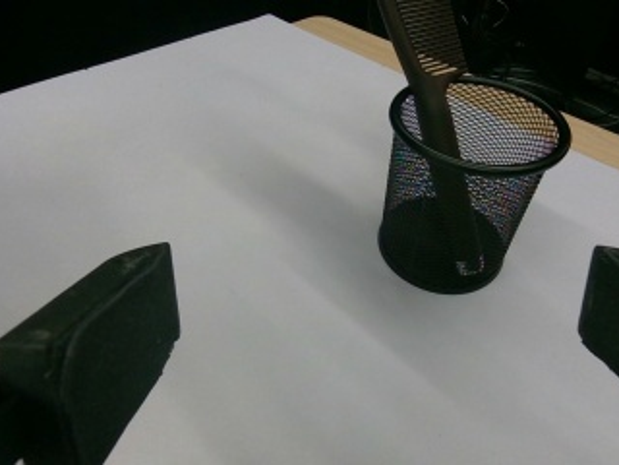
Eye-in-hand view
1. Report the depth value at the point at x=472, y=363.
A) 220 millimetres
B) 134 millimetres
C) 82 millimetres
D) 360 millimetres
A
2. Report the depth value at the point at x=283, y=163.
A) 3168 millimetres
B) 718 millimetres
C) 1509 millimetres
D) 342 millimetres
D
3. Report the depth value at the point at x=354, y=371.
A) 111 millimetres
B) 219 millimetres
B
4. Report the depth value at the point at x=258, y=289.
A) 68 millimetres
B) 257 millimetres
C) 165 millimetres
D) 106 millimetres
B
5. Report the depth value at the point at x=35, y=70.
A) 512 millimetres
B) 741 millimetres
B
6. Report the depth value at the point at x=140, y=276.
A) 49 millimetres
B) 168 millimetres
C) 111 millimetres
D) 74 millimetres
D
